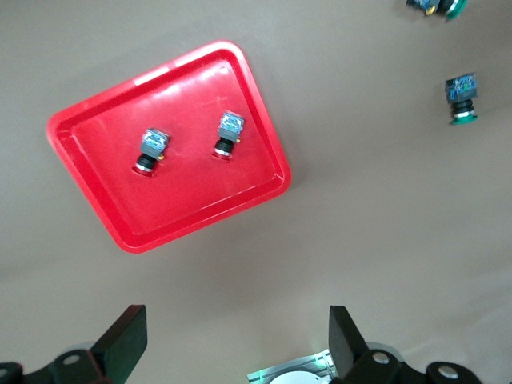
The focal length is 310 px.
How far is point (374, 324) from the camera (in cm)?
67.7
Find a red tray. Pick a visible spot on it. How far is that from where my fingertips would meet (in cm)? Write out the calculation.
Where the fingertips would meet: pixel (239, 312), depth ≈ 16.4 cm
Red tray: pixel (95, 152), depth ≈ 51.6 cm
Ahead = object depth − fingertip depth = 51.6 − 16.4 = 35.2 cm
Right of the fingertips ≈ -26.2 cm
Down from the fingertips ≈ -13.4 cm
Total distance = √(ahead² + right² + down²) = √(35.2² + (-26.2)² + (-13.4)²) = 45.9 cm
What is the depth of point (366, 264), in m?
0.63
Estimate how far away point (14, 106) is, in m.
0.49
